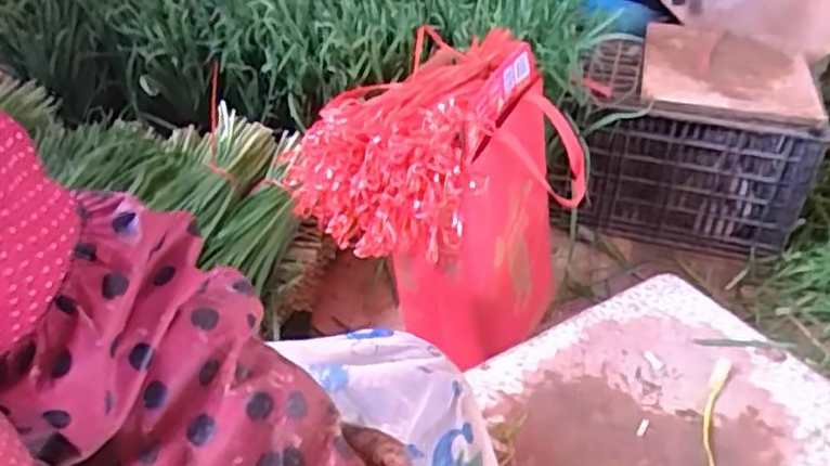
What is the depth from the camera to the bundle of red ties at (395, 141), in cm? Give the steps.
Opposite edges: (489, 31), (380, 256)
Real size parallel to the image plane ≈ 32.2 cm
Size in pixels = √((489 - 380)² + (256 - 31)²) = 250 px
Focal length ≈ 720 px
Depth = focal length · real size / size in pixels = 720 · 32.2 / 250 = 92.7 cm
